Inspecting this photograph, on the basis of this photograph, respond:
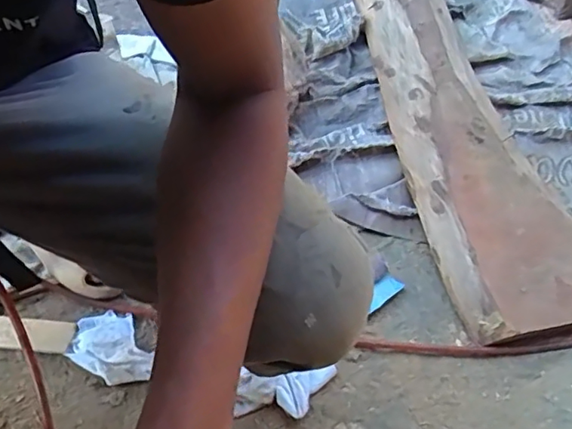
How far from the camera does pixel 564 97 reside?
931 mm

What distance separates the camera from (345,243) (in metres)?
0.410

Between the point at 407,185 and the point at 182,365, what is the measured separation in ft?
1.840

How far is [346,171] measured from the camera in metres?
0.809

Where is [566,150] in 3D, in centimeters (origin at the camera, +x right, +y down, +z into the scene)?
(45.2, -10.4, 87.0)

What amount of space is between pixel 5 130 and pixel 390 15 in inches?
29.06

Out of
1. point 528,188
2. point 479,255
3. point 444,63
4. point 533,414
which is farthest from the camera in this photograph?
point 444,63

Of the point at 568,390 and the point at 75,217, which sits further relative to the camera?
the point at 568,390

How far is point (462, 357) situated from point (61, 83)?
53.7 centimetres

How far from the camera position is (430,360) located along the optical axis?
0.665 meters

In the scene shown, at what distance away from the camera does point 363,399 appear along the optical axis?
0.626m

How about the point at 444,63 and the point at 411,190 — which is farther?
the point at 444,63

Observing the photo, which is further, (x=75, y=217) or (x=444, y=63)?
(x=444, y=63)

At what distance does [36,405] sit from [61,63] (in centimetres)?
38.4

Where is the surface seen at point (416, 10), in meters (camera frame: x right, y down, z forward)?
(0.235, -0.367, 0.959)

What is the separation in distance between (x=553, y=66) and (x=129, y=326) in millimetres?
836

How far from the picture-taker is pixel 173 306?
1.053 feet

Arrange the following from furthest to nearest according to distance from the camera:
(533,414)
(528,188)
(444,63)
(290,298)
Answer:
(444,63), (528,188), (533,414), (290,298)

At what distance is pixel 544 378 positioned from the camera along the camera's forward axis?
2.079ft

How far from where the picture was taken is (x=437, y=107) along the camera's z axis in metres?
0.837

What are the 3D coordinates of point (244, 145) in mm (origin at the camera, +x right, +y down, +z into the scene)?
(-27, -45, 345)

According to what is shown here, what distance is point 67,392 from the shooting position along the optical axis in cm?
62.8

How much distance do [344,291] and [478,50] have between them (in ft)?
2.507
